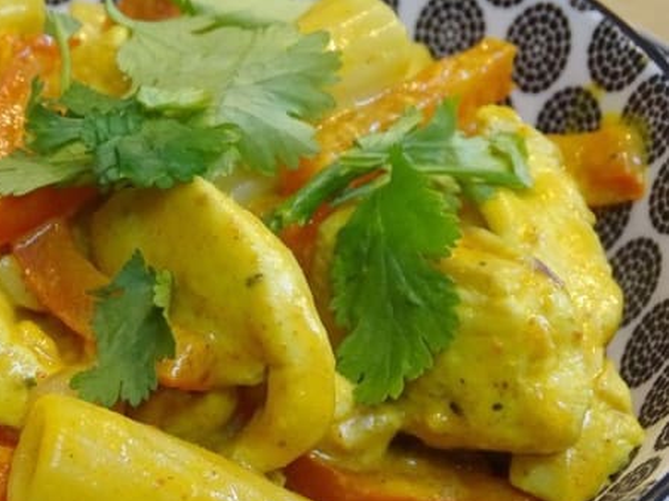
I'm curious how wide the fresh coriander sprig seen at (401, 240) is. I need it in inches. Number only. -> 1
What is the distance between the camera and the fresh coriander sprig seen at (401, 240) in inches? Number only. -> 9
